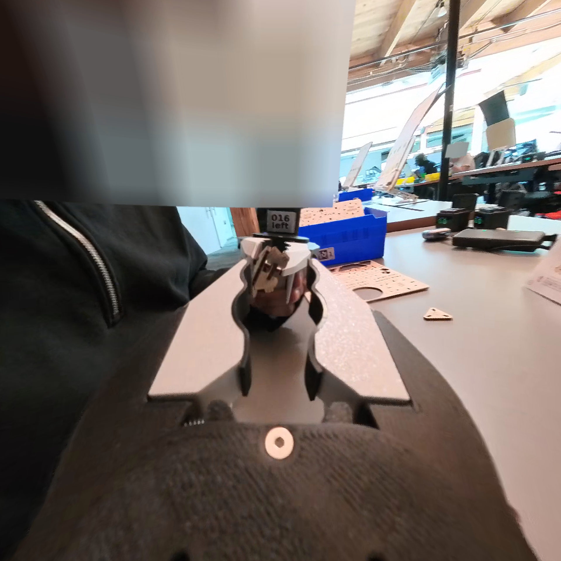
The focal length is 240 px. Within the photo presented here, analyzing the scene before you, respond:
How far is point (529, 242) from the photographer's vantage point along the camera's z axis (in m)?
0.413

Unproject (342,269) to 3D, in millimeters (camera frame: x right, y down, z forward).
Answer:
(135, -23, 512)

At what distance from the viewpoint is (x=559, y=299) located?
0.273 m

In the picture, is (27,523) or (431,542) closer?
(431,542)

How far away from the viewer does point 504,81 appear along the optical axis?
14.860 ft

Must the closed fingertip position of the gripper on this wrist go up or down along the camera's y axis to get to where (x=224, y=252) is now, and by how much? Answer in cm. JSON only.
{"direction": "up", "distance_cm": 56.8}

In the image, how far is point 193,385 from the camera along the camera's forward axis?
0.065 metres

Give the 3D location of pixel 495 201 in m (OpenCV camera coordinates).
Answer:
(2.465, -0.910, 2.700)

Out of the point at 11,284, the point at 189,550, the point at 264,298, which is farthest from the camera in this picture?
the point at 264,298

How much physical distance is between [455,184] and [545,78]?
3.323 meters

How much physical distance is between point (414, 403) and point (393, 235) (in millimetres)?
767

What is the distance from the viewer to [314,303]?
0.104 m

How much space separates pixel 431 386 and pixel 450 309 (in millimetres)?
293

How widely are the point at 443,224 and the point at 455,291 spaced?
41.9 cm

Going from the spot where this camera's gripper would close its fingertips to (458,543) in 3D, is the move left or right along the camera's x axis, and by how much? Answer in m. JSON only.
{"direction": "right", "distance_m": 0.029}

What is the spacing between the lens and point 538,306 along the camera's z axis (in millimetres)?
274

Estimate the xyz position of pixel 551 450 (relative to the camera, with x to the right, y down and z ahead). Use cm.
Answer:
(16.4, 10.3, 14.2)

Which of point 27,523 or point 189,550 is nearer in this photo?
point 189,550

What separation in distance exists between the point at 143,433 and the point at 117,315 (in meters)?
0.213

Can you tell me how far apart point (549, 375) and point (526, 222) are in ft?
2.012

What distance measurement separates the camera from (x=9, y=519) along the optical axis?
0.125 meters

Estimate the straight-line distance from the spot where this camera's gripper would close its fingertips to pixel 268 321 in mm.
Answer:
181

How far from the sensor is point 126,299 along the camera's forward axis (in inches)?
9.84

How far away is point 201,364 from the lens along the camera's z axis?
0.071 m

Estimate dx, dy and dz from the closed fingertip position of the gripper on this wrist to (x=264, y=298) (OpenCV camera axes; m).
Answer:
(-0.018, 0.036, 0.125)

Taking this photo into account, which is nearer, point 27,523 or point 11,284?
point 27,523

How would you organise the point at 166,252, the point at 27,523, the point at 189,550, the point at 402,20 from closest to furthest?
the point at 189,550 < the point at 27,523 < the point at 166,252 < the point at 402,20
